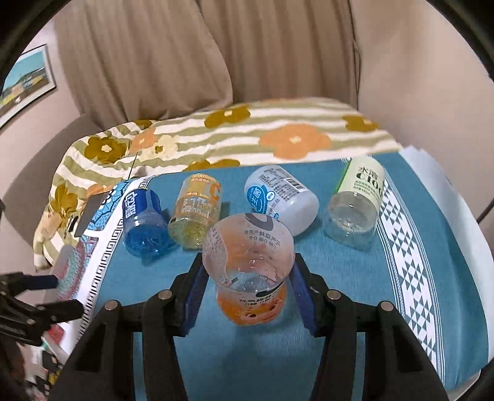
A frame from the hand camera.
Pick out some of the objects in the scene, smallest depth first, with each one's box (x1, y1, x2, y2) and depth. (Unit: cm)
white plastic bottle: [323, 156, 385, 250]; 18.5 cm
white plastic bottle: [244, 165, 319, 237]; 20.0 cm
yellow plastic bottle: [168, 173, 221, 249]; 20.8 cm
blue plastic bottle: [122, 188, 173, 258]; 20.8 cm
floral striped bedding: [33, 98, 401, 269]; 75.6 cm

